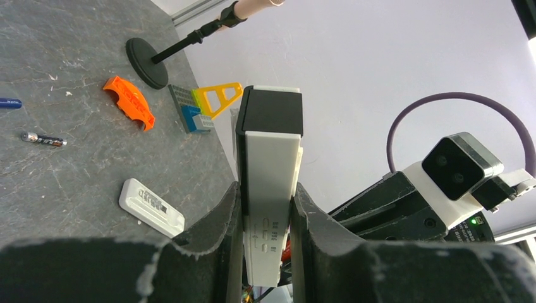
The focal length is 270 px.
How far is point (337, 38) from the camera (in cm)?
84.6
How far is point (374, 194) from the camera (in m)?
0.218
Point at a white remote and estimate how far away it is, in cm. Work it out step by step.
Pixel: (140, 201)
Edge pixels: (143, 221), (160, 198)
Apparent size = √((160 − 143)² + (221 − 198)²) = 29 px
Actual size ≈ 4.1 cm
Depth = focal length × actual size / apparent size = 270 × 4.1 / 29 = 38.2 cm
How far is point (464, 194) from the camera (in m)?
0.212
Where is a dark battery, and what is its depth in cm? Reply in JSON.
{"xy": [30, 137], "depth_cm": 28.6}
